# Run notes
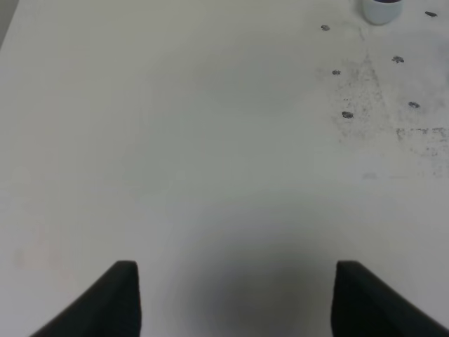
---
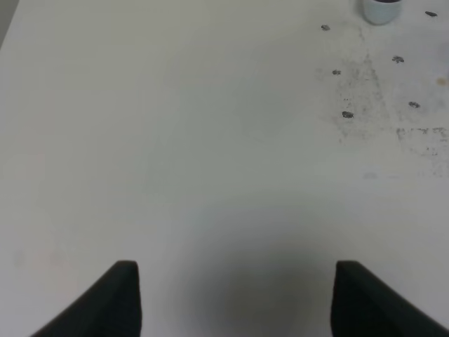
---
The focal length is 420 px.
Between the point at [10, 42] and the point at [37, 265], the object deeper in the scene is the point at [10, 42].
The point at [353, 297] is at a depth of eleven centimetres.
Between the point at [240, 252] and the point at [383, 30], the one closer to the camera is the point at [240, 252].
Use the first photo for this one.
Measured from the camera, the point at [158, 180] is forty-two centimetres away.
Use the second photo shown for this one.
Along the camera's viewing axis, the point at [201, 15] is fifty-six centimetres out.
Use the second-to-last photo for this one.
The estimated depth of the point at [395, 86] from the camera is forty-eight centimetres.
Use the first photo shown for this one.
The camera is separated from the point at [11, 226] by thirty-nine centimetres.
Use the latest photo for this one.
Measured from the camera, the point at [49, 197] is forty-one centimetres away.
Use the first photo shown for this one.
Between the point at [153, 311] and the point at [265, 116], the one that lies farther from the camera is the point at [265, 116].
